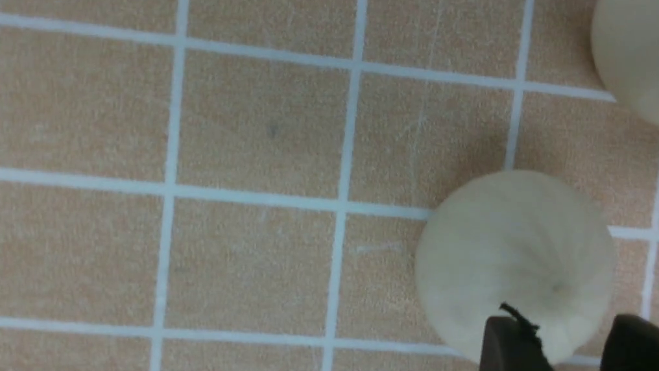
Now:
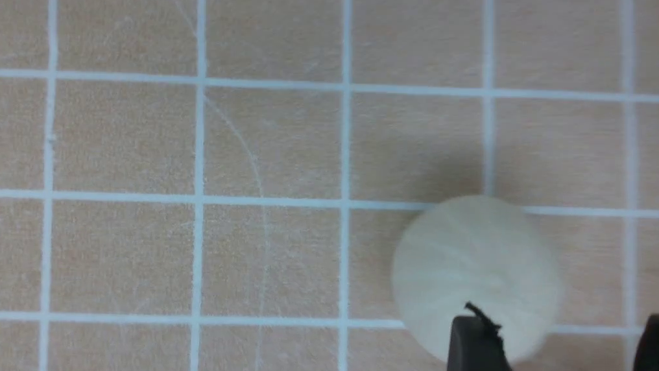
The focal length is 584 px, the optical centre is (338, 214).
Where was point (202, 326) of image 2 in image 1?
[364, 74]
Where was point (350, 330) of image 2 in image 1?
[528, 94]
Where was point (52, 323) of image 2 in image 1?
[190, 53]
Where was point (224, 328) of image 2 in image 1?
[388, 78]
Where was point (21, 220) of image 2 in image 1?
out of view
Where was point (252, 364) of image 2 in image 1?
[418, 123]
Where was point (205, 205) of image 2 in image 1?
out of view
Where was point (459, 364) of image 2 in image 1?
on the gripper
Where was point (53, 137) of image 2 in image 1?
out of view
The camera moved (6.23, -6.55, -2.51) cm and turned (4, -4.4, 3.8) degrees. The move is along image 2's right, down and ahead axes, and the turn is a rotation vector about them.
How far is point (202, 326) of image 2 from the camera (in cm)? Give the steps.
Match in image 1: (364, 74)
Lens distortion: small
Corrected for the turn = (364, 74) rotated by (-4, 4.4, -3.8) degrees = (401, 113)
Shift in y = 113 - 326 = -213 px
Pixels from centre = 113 - 214 = -101 px
Depth = (focal length * move down - pixels from centre * move ahead) / shift = (584 * (-6.55) - (-101) * (-2.51)) / (-213) = (-3825.2 - 253.51) / (-213) = -4078.71 / (-213) = 19.1 cm
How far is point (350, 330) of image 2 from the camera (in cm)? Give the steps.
Match in image 1: (528, 94)
Lens distortion: small
Corrected for the turn = (528, 94) rotated by (-4, 4.4, -3.8) degrees = (569, 119)
Shift in x = 569 - 350 = 219 px
Pixels from centre = 569 - 338 = 231 px
Depth = (focal length * move right - pixels from centre * move ahead) / shift = (584 * 6.23 - 231 * (-2.51)) / 219 = (3638.32 - (-579.81)) / 219 = 4218.13 / 219 = 19.3 cm
